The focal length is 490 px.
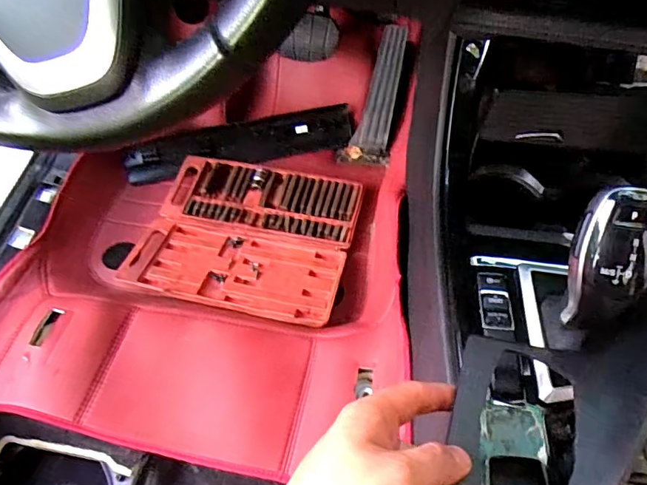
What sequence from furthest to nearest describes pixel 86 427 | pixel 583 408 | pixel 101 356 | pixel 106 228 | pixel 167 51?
pixel 106 228 > pixel 101 356 > pixel 86 427 > pixel 583 408 > pixel 167 51

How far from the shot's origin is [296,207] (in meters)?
0.81

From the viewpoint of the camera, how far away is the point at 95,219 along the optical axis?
0.79 metres

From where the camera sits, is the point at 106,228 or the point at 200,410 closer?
the point at 200,410

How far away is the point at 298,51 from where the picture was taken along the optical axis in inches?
33.09

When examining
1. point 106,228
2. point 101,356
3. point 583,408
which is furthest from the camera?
point 106,228

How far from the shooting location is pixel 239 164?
0.86 meters

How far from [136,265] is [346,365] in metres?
0.35

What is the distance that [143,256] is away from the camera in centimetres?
73.5

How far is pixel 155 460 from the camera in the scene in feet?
1.91

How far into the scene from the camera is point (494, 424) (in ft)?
1.20

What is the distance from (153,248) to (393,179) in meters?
0.38

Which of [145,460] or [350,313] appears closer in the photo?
[145,460]

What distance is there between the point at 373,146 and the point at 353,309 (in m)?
0.35

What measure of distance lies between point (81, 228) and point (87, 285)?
0.09m

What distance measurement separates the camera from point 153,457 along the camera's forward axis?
581 mm

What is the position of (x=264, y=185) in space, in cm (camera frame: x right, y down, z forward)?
(-10.1, -9.8, 83.4)

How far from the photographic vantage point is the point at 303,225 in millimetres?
788

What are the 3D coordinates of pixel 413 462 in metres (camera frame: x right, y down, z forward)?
(0.048, 0.116, 0.260)

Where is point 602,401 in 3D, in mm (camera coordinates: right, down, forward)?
(191, 109, 337)

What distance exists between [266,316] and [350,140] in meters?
0.40

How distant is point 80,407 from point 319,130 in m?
0.59

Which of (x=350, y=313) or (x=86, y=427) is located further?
(x=350, y=313)
